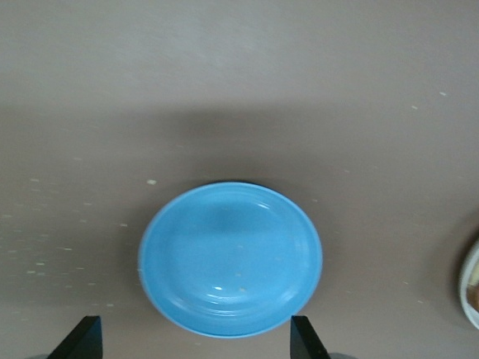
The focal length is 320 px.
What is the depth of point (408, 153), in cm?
33.7
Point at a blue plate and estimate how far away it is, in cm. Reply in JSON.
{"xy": [230, 252], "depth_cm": 36.9}
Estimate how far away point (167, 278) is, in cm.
37.4
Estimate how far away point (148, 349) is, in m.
0.426
